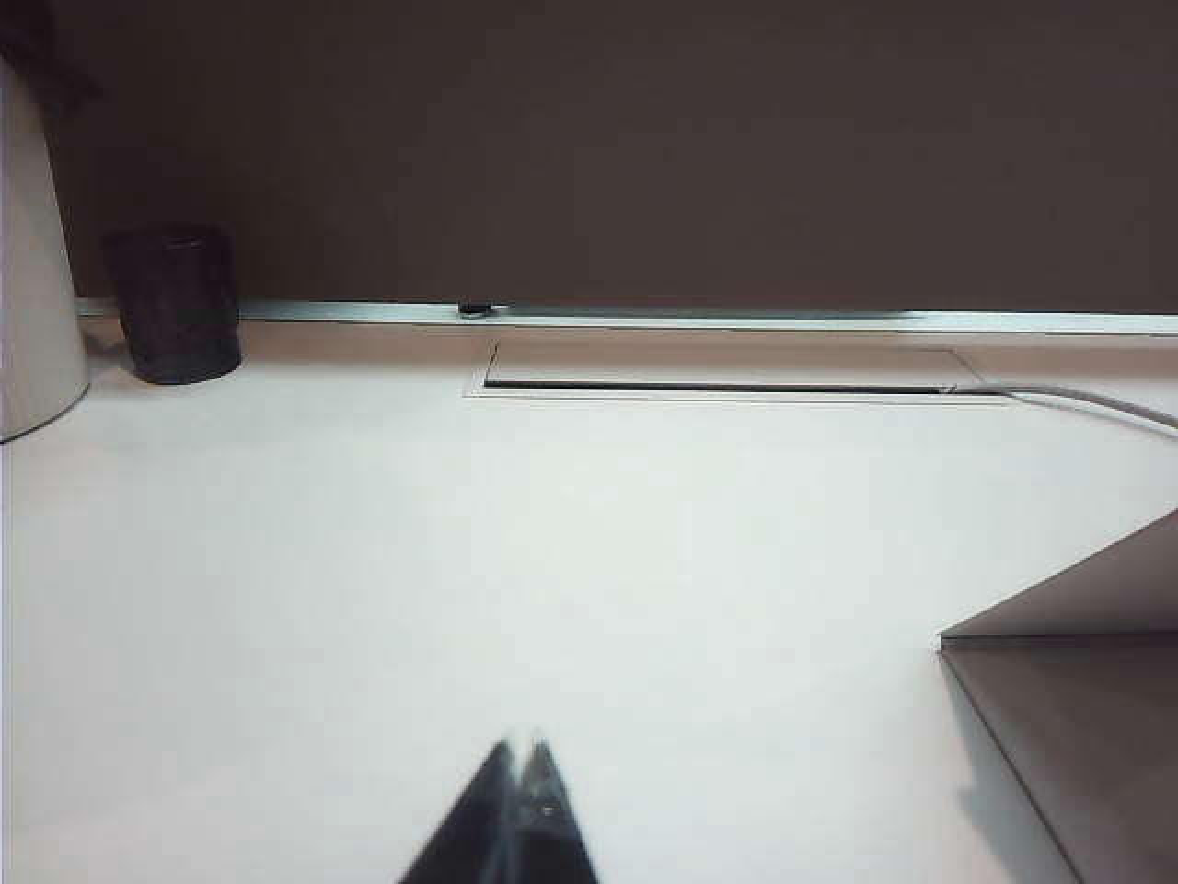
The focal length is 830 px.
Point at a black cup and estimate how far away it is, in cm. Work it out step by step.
Position in the image: (177, 306)
Opposite edges: (165, 227), (183, 384)
Span in the image = sqrt((183 - 165)**2 + (384 - 227)**2) = 158 px
True span ~ 11.2 cm
Distance = focal length * true span / span in the image = 830 * 11.2 / 158 = 58.8 cm
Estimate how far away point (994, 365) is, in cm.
64.2
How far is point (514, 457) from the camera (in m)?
0.510
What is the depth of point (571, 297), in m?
0.719
